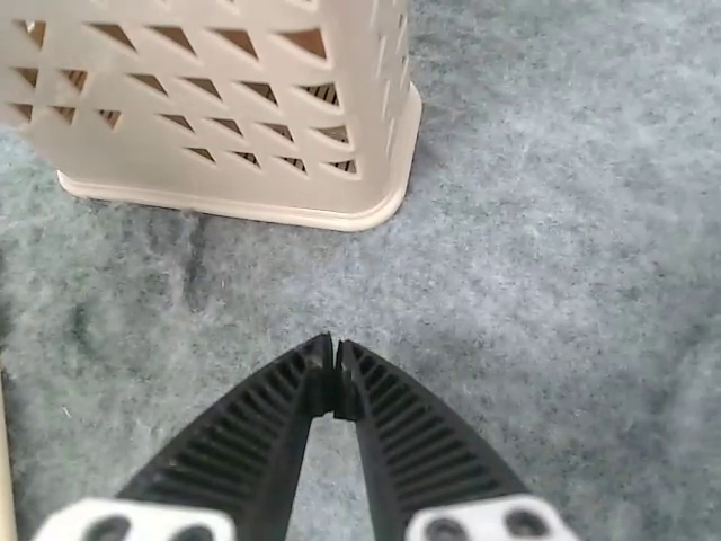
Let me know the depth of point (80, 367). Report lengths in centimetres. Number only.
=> 17.6
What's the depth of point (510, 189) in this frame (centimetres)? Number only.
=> 18.2
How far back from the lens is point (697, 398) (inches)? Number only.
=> 5.7
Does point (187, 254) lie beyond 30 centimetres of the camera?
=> no
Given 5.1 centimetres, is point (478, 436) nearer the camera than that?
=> no
